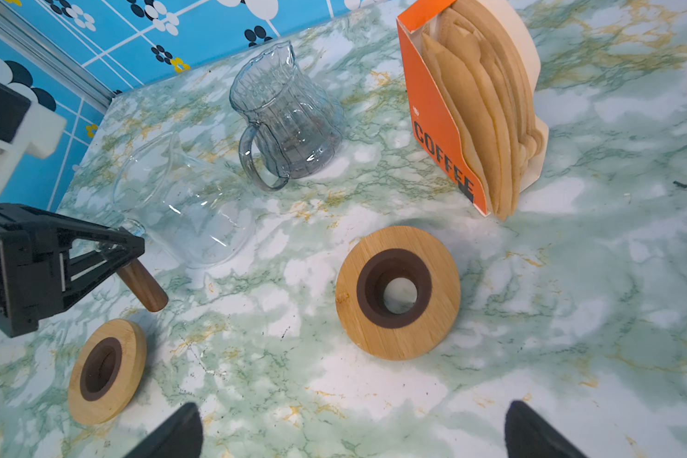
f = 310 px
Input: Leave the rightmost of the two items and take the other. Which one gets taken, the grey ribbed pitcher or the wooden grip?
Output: the wooden grip
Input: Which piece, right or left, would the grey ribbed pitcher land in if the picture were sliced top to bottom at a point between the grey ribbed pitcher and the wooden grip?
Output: right
